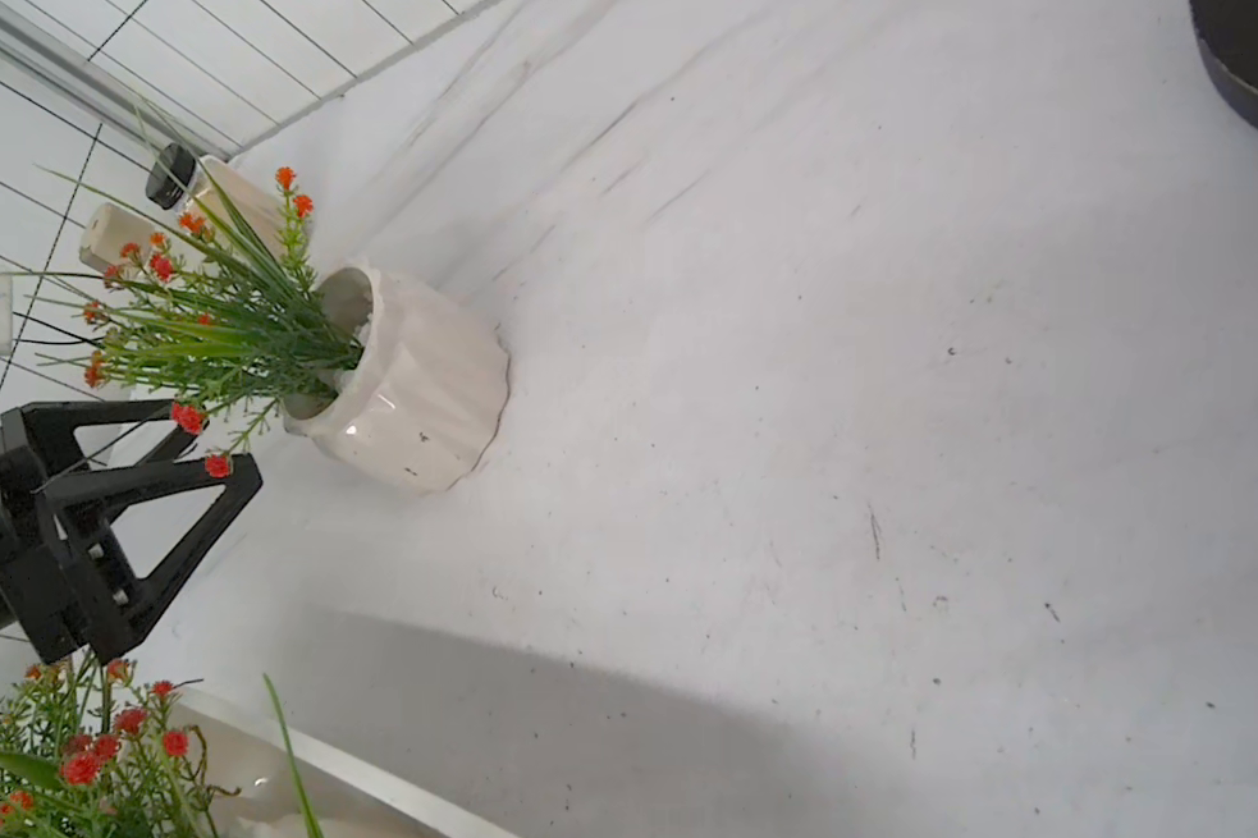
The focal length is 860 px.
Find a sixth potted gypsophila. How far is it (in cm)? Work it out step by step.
Location: (357, 355)
Opposite edges: (110, 262), (506, 380)
Apparent size = sqrt((506 - 110)**2 + (380 - 262)**2) = 413 px
Physical size ~ 17.9 cm
Distance from the camera = focal length * physical size / apparent size = 860 * 17.9 / 413 = 37.3 cm
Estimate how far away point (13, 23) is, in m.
0.777
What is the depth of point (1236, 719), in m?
0.196
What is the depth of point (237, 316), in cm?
36.9
